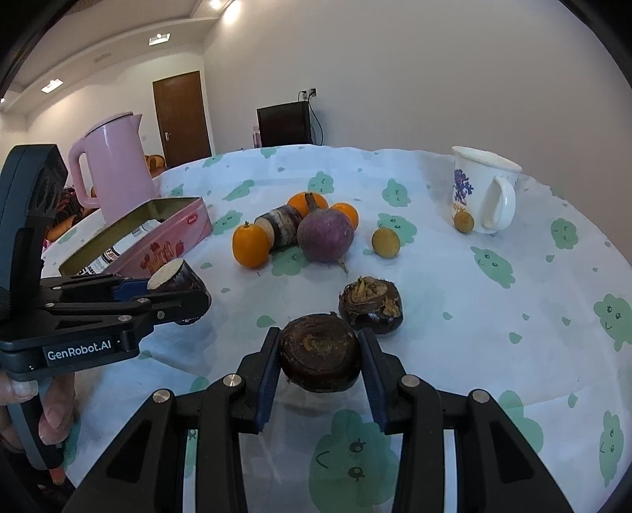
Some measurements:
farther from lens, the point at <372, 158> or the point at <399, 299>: The point at <372, 158>
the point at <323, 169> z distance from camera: 39.1 centimetres
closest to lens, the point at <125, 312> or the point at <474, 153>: The point at <125, 312>
